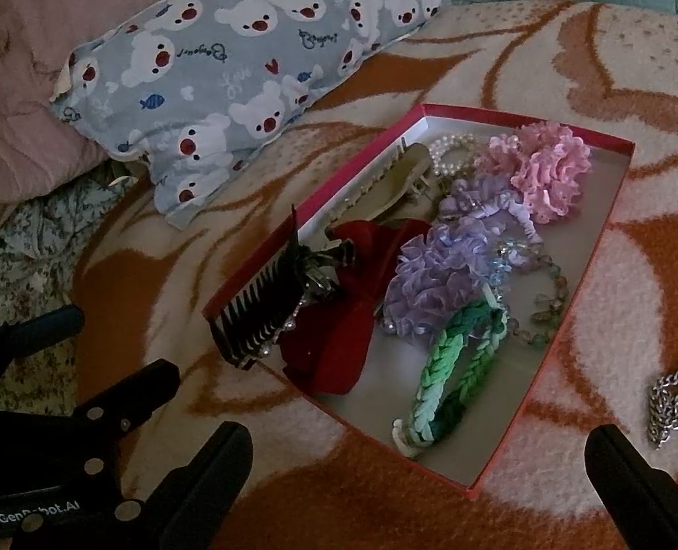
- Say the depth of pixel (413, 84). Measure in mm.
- Somewhere near 457 mm.
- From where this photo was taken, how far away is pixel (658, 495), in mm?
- 51 mm.
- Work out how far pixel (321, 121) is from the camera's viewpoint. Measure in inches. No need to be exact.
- Roughly 19 in from the viewpoint.
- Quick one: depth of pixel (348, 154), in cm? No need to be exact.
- It's 40 cm away.
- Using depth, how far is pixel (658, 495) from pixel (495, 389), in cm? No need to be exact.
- ~14 cm
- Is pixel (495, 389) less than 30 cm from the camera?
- yes
